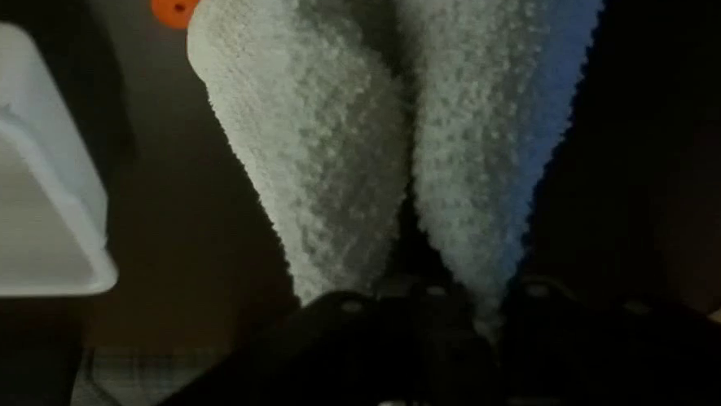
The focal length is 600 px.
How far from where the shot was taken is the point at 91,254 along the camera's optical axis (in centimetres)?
49.9

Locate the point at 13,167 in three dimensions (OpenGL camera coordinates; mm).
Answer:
(-289, 30, -490)

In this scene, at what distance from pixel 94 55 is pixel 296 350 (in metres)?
0.385

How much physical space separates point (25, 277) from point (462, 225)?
488mm

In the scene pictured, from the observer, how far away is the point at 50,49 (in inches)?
16.32

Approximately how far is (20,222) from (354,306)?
50.7cm

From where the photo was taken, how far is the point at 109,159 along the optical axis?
0.516 metres

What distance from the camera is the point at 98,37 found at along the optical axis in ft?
1.331

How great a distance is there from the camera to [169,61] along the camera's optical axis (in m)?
0.426

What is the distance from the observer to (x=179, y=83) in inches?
17.54

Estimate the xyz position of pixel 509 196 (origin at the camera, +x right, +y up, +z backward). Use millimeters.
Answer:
(33, 2, -135)

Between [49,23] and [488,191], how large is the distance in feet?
1.226

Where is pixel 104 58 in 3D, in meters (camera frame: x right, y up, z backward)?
(-0.184, 0.104, -0.421)

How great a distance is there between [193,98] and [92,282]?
196mm

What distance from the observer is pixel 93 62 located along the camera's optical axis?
0.425 meters

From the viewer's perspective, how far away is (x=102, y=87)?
0.446m

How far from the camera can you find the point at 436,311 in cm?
12.0

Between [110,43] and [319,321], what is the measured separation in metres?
0.365
